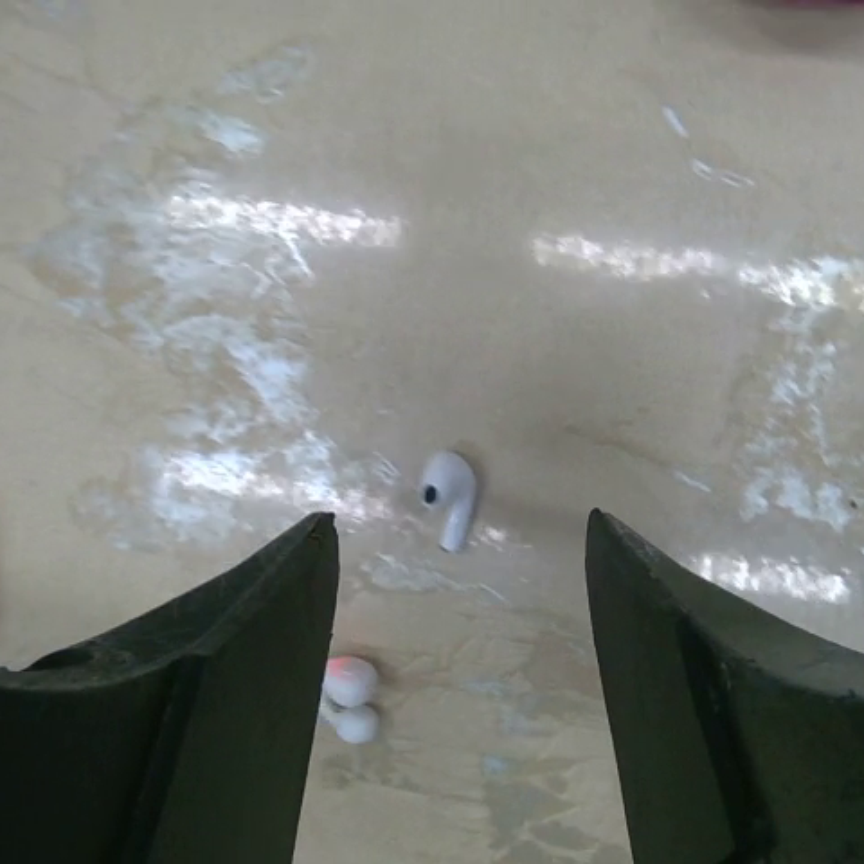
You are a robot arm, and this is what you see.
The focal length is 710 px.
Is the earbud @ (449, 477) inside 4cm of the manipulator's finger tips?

No

